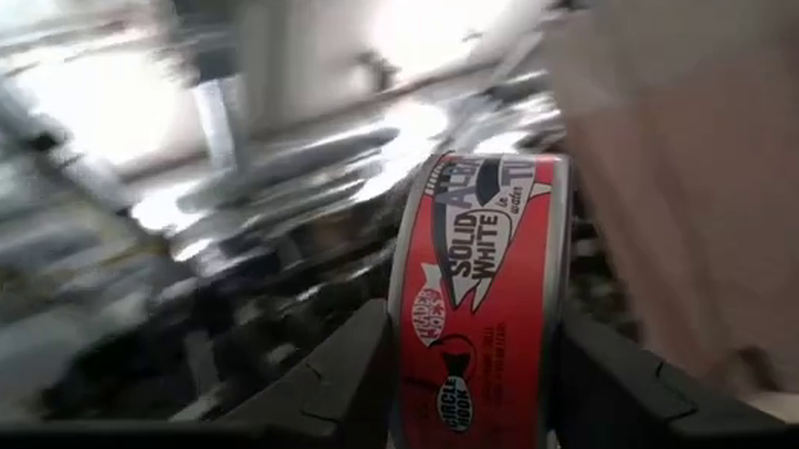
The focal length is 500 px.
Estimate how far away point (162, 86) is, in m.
3.27
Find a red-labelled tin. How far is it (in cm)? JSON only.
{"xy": [481, 254], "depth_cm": 9.3}
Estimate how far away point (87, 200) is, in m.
3.25
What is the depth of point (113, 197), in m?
3.37
